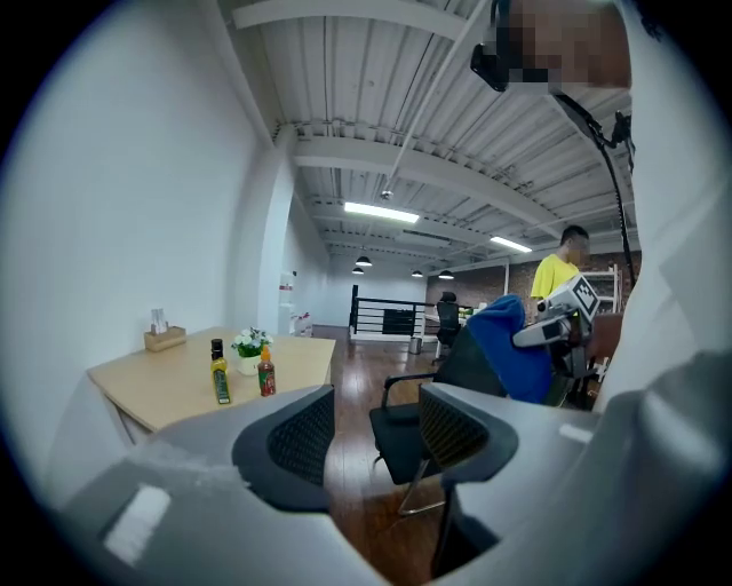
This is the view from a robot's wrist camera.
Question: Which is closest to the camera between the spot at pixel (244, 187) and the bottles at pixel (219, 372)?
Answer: bottles at pixel (219, 372)

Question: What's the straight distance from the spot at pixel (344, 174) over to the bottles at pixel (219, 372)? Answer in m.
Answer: 2.96

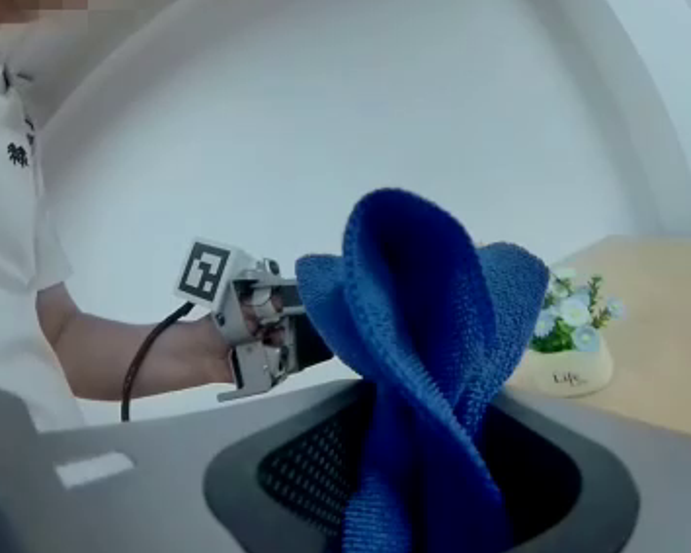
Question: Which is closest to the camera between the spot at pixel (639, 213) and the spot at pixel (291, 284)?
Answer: spot at pixel (291, 284)

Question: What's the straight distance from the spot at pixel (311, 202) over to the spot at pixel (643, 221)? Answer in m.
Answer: 1.39

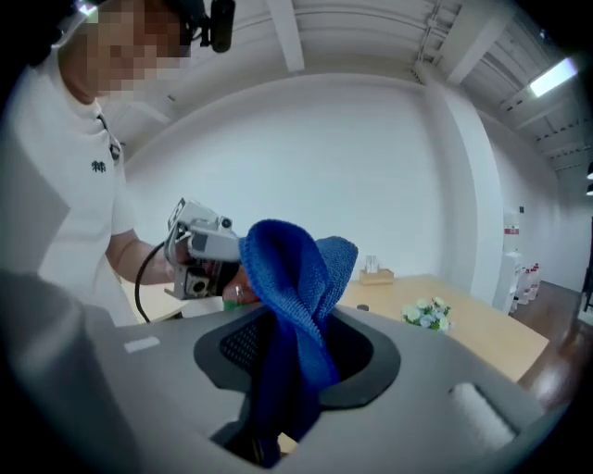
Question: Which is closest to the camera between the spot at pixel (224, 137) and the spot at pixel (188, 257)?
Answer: spot at pixel (188, 257)

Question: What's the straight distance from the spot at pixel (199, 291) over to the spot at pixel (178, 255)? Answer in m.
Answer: 0.06

